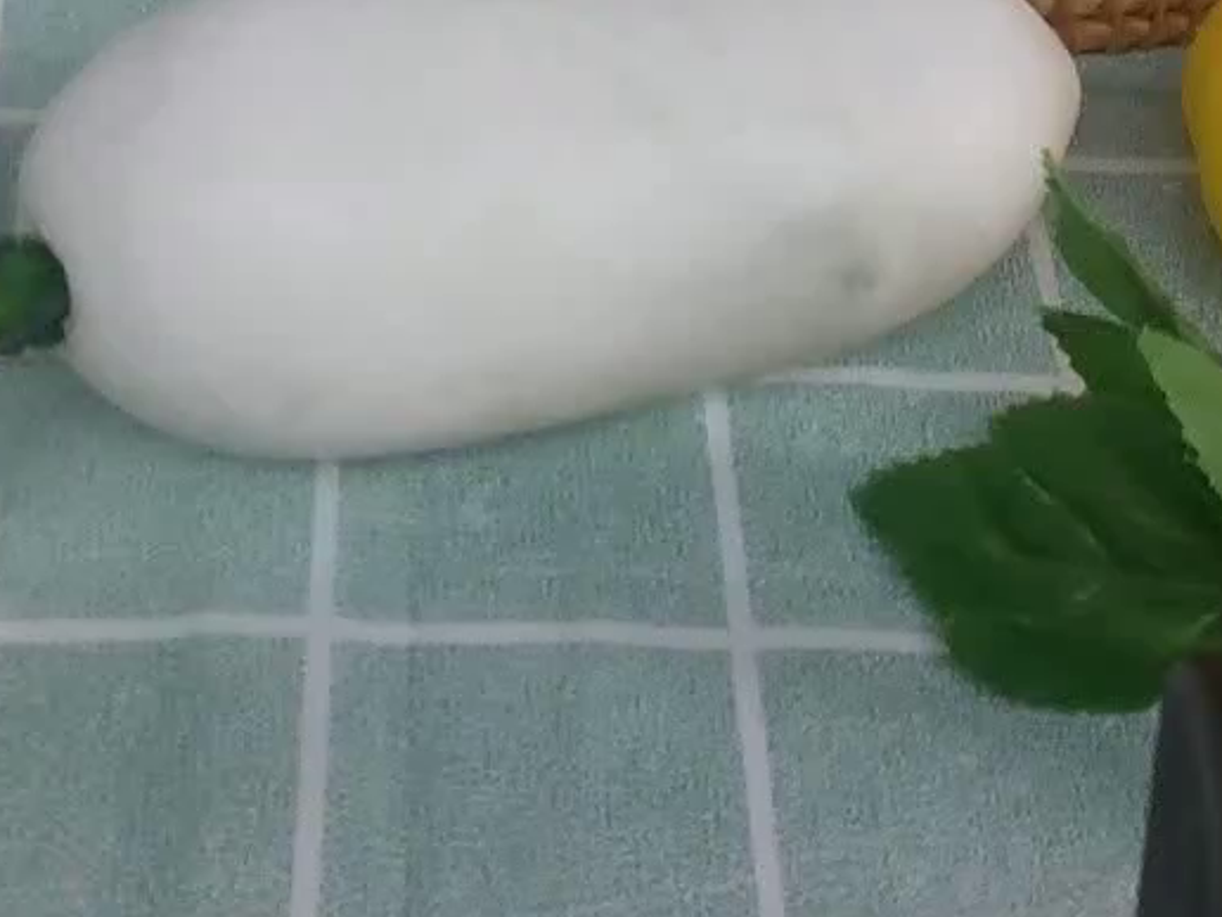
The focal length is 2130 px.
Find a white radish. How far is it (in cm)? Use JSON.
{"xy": [467, 195], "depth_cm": 22.4}
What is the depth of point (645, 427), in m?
0.260
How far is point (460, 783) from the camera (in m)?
0.223
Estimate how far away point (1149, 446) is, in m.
0.242
